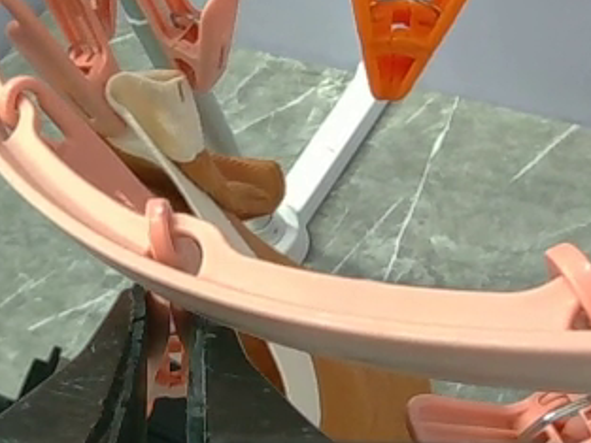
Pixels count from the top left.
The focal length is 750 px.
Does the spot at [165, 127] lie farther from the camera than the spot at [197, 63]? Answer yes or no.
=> no
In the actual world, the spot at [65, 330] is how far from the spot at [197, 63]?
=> 462 millimetres
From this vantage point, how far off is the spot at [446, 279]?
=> 532 millimetres
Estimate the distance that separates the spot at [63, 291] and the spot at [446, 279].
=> 318 millimetres
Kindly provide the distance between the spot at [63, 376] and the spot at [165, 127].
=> 83 millimetres
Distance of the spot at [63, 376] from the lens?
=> 95 millimetres
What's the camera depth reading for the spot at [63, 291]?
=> 624 millimetres
